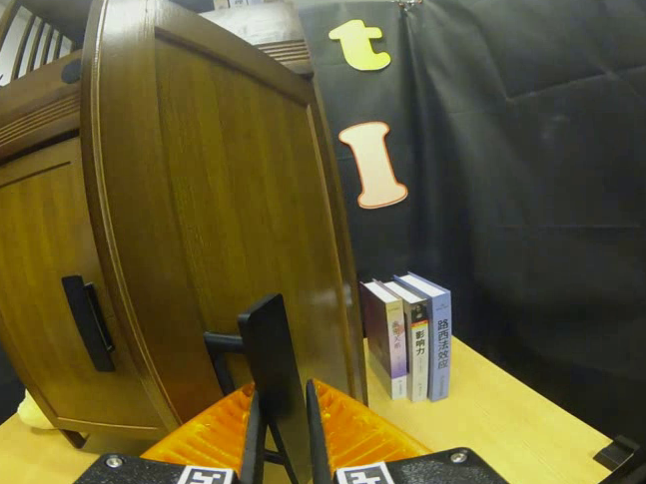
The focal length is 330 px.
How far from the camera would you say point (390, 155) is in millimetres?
911

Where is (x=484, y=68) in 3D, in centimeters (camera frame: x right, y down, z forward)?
(45.2, -51.9, 66.4)

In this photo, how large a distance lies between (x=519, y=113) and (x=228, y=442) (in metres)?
0.844

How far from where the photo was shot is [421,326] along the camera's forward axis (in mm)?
279

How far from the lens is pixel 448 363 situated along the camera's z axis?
27.9 cm

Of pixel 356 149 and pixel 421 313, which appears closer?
pixel 421 313

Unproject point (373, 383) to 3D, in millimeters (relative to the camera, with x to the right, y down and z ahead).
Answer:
(66, 194, 353)

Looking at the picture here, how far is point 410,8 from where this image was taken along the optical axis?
2.883ft

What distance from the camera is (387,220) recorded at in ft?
2.990

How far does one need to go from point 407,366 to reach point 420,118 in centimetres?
85.5

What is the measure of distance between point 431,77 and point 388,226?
55.5 cm

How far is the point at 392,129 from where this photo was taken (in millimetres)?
909

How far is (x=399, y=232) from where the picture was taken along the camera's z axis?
0.916m

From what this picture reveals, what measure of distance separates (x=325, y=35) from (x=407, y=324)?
1.208 meters

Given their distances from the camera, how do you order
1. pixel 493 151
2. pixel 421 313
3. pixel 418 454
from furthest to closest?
1. pixel 493 151
2. pixel 421 313
3. pixel 418 454

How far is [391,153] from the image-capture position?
2.990 feet

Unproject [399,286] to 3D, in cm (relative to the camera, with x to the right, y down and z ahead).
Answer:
(8.6, 5.6, 34.6)

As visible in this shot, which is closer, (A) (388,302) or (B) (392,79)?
(A) (388,302)

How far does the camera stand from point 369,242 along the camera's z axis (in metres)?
0.921

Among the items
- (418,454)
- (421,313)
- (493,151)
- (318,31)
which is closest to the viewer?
(418,454)

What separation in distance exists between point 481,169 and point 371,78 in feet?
1.622

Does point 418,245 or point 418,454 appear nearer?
point 418,454
